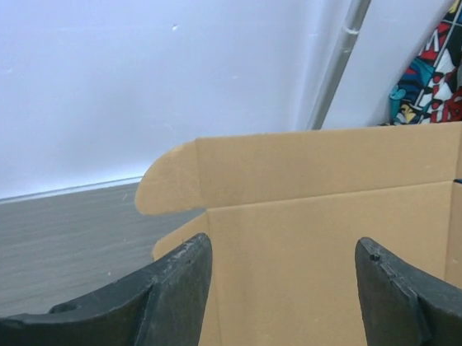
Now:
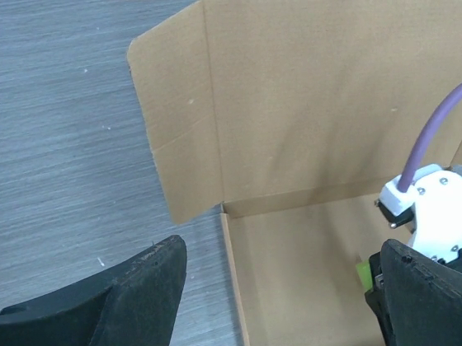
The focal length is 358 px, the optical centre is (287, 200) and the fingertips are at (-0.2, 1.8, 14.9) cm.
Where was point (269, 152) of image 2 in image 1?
[265, 330]
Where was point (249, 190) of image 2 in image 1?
out of view
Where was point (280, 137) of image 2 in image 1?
[274, 315]
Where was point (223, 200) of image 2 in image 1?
out of view
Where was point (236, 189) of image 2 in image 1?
out of view
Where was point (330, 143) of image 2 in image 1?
[320, 317]
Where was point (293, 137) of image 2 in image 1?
[285, 315]
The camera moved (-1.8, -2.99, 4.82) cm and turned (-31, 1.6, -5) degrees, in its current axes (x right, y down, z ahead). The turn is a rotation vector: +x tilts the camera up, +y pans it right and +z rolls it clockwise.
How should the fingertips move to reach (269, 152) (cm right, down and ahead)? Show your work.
Same point in image 1: (265, 330)
Lens distortion: small
Without the rotation = (265, 330) rotated by (31, -1.6, 5) degrees = (253, 128)
Disparity in y = 128 - 152 = -24 px
Pixels from centre = 128 - 200 = -72 px
Depth = (focal length · move down - pixels from centre · move ahead) / disparity = (358 · (-2.99) - (-72) · 4.82) / (-24) = (-1070.42 - (-347.04)) / (-24) = -723.38 / (-24) = 30.1 cm
Right of the camera = (x - centre x) · depth / focal length = (269 - 287) · 30.1 / 358 = -1.5 cm
Down from the camera = (y - centre y) · depth / focal length = (152 - 200) · 30.1 / 358 = -4.0 cm
From the fingertips = (right, down, depth) - fingertips = (-1.5, -4.0, 30.1) - (-0.2, 1.8, 14.9) = (-1.3, -5.8, 15.2) cm
Would closing now pinch that exact spot? no
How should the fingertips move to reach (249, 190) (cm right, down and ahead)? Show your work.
Same point in image 1: out of view, so can't triangulate
Depth ≈ 33.9 cm
Right of the camera = (x - centre x) · depth / focal length = (249 - 287) · 33.9 / 358 = -3.6 cm
Down from the camera = (y - centre y) · depth / focal length = (190 - 200) · 33.9 / 358 = -0.9 cm
From the fingertips = (right, down, depth) - fingertips = (-3.6, -0.9, 33.9) - (-0.2, 1.8, 14.9) = (-3.4, -2.7, 19.0) cm
Would closing now pinch that exact spot? no
